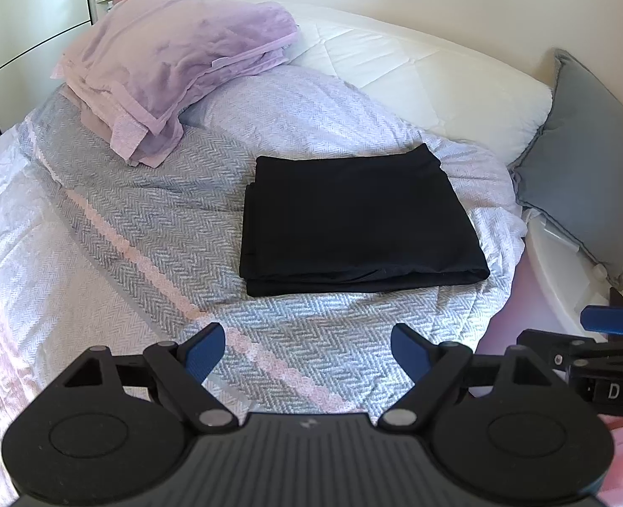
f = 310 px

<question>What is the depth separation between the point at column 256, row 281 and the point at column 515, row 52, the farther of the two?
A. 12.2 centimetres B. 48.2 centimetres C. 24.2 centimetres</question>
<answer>A</answer>
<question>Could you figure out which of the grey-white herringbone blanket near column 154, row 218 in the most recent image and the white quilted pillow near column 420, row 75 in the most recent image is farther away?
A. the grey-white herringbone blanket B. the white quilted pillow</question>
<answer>B</answer>
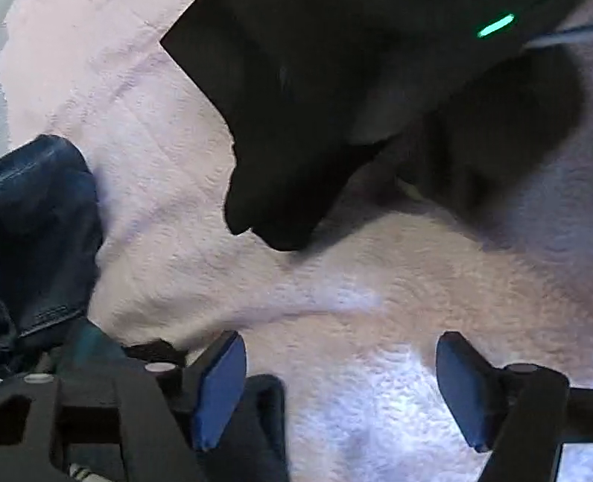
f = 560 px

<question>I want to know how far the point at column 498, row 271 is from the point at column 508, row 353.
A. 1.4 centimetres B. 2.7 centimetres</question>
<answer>B</answer>
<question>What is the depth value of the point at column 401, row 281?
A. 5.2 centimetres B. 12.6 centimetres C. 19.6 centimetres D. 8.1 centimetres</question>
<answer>C</answer>
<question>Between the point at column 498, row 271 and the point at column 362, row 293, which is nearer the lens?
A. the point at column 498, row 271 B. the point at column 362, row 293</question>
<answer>A</answer>
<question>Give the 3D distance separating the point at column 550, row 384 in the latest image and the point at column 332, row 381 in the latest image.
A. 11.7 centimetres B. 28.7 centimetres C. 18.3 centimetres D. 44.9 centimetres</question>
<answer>A</answer>
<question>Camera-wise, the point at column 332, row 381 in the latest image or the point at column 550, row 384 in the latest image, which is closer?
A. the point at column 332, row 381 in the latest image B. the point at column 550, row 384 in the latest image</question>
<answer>B</answer>
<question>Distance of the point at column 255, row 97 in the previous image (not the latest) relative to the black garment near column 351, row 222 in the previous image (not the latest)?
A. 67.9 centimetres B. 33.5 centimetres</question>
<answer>B</answer>
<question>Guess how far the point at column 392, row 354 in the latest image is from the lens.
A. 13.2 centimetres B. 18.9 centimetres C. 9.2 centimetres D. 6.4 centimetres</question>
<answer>B</answer>
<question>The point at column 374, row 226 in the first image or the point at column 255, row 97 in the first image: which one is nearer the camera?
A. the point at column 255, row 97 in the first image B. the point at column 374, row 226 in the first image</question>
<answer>B</answer>
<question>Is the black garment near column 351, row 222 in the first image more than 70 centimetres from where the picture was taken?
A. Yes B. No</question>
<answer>B</answer>
